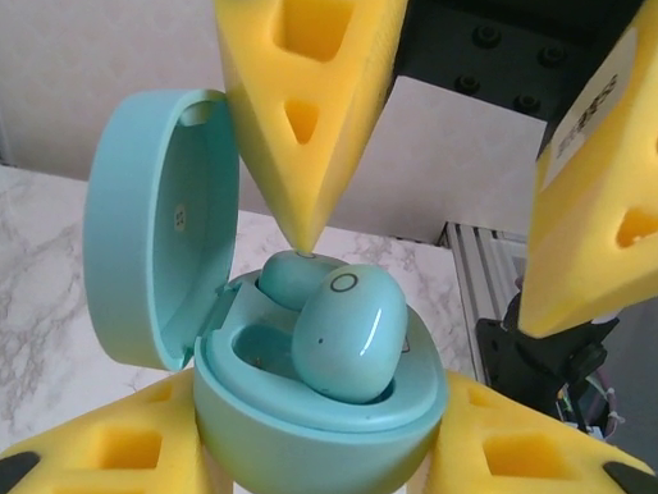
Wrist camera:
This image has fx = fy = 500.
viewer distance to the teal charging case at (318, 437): 59mm
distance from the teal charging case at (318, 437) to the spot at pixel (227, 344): 20mm
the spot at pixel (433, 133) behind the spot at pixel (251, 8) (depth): 633mm
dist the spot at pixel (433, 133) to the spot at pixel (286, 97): 669mm
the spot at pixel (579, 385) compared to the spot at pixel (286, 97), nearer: The spot at pixel (286, 97)
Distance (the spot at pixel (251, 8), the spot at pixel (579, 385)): 562mm
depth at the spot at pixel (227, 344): 72mm
